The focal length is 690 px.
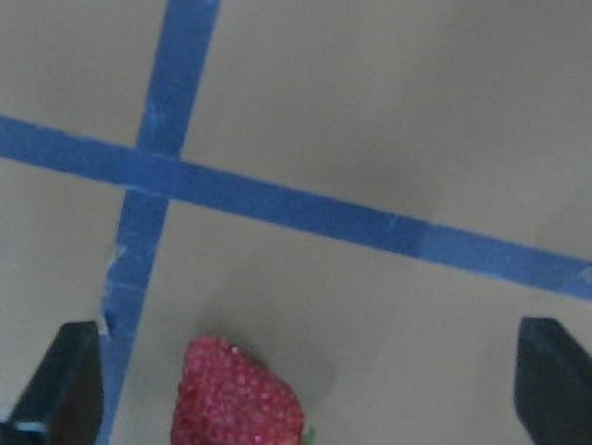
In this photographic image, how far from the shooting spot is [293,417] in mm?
158

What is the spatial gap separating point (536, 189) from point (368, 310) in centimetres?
4.6

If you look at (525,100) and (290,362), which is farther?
(290,362)

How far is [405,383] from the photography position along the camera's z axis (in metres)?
0.175

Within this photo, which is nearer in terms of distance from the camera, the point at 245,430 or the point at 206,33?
the point at 206,33

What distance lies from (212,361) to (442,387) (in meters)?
0.058

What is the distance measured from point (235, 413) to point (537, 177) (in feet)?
0.270

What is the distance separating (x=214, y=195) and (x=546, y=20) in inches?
2.95

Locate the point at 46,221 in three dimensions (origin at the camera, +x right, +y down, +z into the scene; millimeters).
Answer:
(-55, 0, 151)

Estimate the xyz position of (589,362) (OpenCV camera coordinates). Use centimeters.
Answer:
(5.3, 2.5, 13.0)

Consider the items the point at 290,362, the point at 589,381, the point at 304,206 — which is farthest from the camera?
the point at 290,362

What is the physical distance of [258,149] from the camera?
5.67 inches

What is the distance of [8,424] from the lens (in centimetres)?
10.8

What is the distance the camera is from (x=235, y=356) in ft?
0.533

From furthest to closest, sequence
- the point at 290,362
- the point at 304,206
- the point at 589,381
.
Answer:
1. the point at 290,362
2. the point at 304,206
3. the point at 589,381

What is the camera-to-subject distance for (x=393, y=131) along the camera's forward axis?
143mm

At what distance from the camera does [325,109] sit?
0.460ft

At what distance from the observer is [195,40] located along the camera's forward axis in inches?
5.22

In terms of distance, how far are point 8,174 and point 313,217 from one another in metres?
0.066

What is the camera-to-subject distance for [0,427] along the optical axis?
106mm

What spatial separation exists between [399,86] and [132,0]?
2.16 inches

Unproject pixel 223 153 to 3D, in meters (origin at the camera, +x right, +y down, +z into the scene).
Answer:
(-0.015, -0.014, 0.144)
